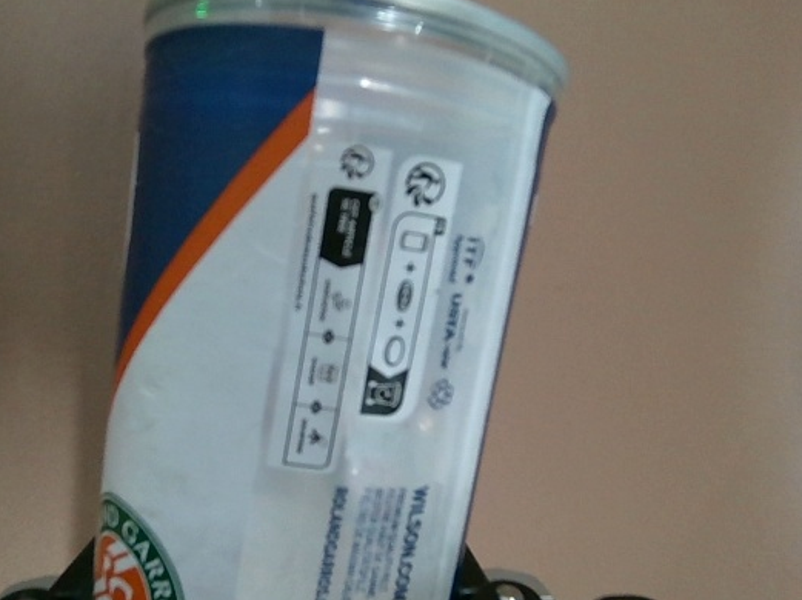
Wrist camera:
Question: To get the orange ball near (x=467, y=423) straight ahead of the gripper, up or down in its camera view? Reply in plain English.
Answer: I can't spot any orange ball.

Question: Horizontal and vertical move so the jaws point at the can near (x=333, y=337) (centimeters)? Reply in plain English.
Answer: 1.2 centimeters to the right and 6.5 centimeters up.

